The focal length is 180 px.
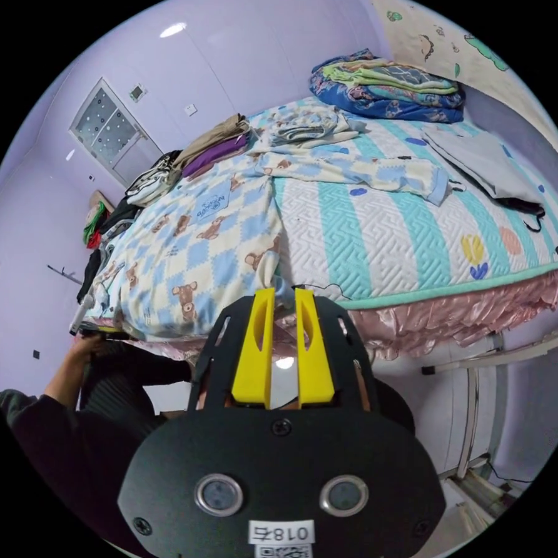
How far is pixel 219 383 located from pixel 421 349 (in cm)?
79.5

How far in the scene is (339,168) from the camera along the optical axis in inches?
13.26

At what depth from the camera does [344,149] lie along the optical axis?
41.2cm

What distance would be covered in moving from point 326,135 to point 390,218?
1.299 ft

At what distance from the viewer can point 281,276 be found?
281 millimetres

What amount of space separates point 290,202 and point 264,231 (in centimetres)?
9.8

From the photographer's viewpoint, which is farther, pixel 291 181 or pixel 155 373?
pixel 155 373

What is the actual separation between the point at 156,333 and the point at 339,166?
65.3 cm

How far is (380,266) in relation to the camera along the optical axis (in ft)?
0.767

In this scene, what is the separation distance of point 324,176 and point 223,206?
0.879 feet

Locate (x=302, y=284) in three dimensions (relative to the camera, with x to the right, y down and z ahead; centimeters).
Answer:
(3.6, 0.9, 26.8)

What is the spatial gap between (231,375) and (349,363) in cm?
5.0

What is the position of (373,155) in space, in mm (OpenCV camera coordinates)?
(244, -333, 364)

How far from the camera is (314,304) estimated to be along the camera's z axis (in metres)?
0.099

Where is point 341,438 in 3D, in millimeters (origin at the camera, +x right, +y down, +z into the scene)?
(18, 47, 37)

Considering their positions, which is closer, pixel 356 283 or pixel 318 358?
pixel 318 358

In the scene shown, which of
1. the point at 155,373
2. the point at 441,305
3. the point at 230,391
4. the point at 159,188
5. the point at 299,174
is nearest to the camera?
the point at 230,391

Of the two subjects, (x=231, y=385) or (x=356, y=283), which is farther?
(x=356, y=283)

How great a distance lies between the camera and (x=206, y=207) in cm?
48.8

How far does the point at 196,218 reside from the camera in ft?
1.564

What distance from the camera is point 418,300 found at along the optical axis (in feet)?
0.721

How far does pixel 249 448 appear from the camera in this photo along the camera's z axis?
35 millimetres

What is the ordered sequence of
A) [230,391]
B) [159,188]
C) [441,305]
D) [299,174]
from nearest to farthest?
[230,391], [441,305], [299,174], [159,188]
